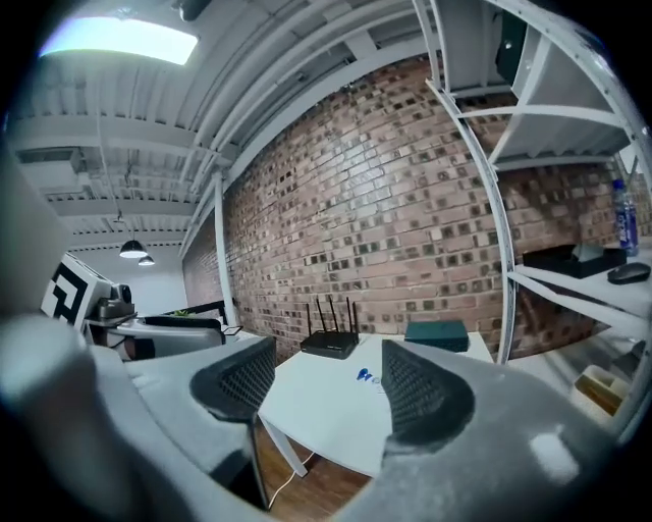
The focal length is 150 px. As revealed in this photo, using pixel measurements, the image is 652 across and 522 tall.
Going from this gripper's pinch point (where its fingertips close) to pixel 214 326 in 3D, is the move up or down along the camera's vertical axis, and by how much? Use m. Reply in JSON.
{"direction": "down", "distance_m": 0.030}

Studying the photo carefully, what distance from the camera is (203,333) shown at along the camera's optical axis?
0.105m

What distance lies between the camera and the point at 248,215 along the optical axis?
1388mm

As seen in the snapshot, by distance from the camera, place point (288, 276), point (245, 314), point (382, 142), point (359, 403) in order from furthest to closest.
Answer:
point (245, 314) > point (288, 276) > point (382, 142) > point (359, 403)

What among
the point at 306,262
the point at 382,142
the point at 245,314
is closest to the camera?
the point at 382,142

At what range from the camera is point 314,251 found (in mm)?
942

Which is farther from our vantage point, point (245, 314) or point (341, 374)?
point (245, 314)

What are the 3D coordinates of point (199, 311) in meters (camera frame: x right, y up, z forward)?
(-1.331, -0.509, 1.298)

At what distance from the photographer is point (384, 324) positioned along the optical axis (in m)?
0.721

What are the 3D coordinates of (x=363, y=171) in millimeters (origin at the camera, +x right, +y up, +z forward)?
(189, 476, 730)

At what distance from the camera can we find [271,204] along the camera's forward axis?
45.80 inches

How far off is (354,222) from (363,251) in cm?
15.7

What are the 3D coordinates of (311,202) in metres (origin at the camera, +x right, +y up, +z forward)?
(-0.100, 0.380, 0.934)

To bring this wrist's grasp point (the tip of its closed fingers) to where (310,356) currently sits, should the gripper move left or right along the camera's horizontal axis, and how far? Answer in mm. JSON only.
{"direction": "left", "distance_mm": 70}

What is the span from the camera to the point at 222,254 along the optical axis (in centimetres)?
149.6

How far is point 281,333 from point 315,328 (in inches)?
15.85

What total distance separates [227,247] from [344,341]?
1776 mm

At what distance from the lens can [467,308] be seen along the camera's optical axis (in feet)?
1.662

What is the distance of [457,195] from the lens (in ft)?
1.644

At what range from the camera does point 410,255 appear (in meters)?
0.640

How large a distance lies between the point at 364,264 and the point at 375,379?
0.509 m

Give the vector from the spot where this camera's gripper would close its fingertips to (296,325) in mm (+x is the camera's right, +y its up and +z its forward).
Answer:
(-215, -413, 976)

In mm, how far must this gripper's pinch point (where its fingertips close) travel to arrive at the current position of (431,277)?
668

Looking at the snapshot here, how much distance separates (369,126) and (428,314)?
1014 mm

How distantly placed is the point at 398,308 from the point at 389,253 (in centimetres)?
26.6

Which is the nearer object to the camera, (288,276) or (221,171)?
(288,276)

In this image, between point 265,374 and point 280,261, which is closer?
point 265,374
